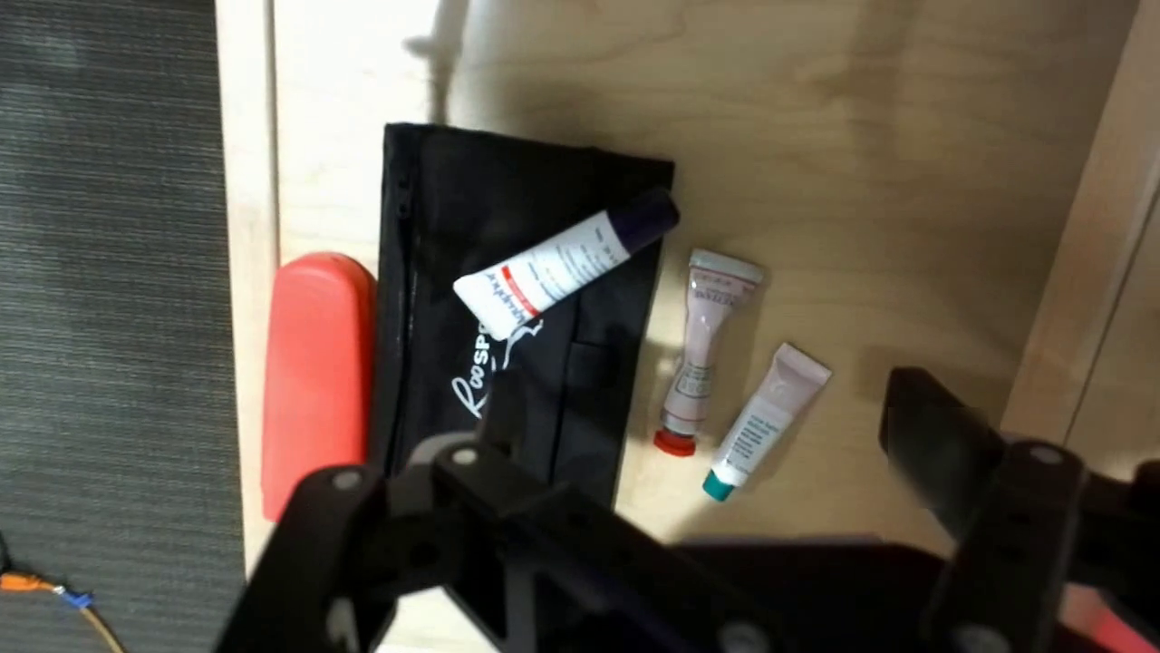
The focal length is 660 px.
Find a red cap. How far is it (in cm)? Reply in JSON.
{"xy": [676, 444], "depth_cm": 26.0}
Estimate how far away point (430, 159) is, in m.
0.229
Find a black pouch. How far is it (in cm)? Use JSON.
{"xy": [507, 194], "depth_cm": 23.3}
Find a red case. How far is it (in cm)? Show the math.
Pixel: (317, 381)
Opposite edges: (264, 384), (369, 391)
Size in the image = √((369 - 264)² + (391 - 384)²) = 105 px
True size ≈ 4.1 cm
Distance from the camera = focal length · true size / size in the image = 660 · 4.1 / 105 = 25.8 cm
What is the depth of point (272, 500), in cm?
27.2
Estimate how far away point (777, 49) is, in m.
0.227
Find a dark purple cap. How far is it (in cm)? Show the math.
Pixel: (644, 220)
Opposite edges: (616, 233), (673, 205)
Size in the image = √((673 - 616)² + (233 - 205)²) = 64 px
True size ≈ 2.1 cm
Distance from the camera = focal length · true size / size in the image = 660 · 2.1 / 64 = 21.7 cm
